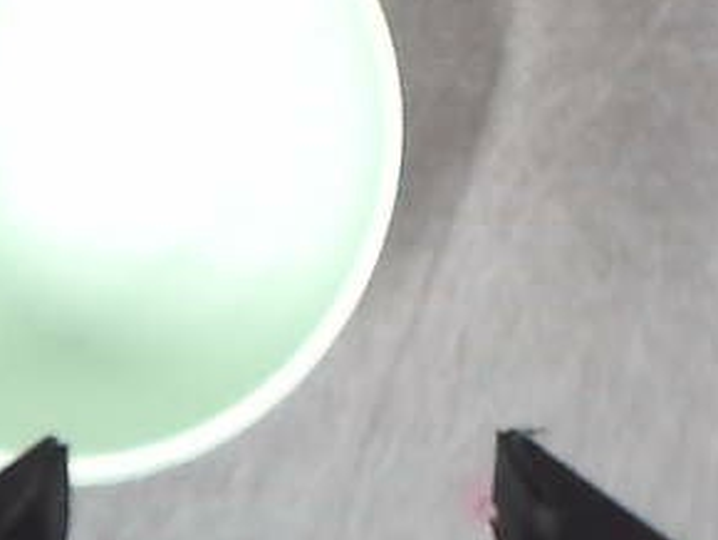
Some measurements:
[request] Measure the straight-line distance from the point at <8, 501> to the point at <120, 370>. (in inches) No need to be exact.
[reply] I'd say 6 inches.
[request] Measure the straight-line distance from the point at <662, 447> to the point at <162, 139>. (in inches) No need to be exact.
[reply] I'd say 6 inches.
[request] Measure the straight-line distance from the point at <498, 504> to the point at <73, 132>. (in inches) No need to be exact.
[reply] I'd say 8 inches.
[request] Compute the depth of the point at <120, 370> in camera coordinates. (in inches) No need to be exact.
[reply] I'd estimate 10 inches.
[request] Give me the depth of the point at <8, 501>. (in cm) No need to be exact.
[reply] 10 centimetres or so.
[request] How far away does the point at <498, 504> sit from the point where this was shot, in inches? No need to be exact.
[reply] Estimated at 5 inches.
